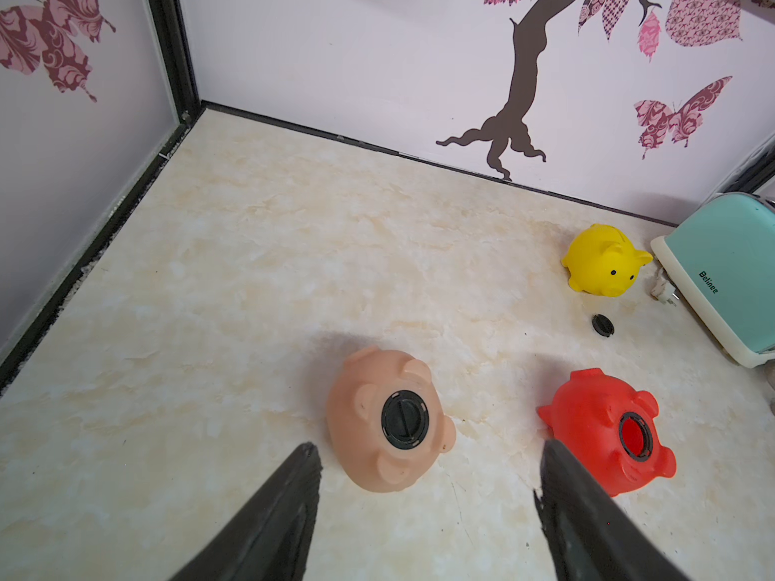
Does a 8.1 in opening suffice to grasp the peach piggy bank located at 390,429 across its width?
yes
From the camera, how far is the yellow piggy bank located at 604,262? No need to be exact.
21 in or so.
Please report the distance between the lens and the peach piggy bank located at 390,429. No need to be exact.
The peach piggy bank located at 390,429 sits about 11 in away.
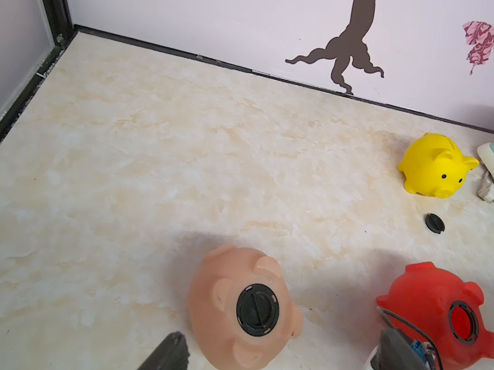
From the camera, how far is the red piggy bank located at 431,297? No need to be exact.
14 in or so.
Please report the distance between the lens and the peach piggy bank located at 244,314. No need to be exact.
The peach piggy bank located at 244,314 sits about 11 in away.
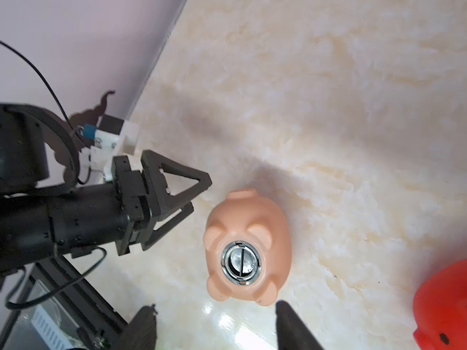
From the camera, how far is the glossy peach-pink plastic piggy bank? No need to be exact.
10 in or so.
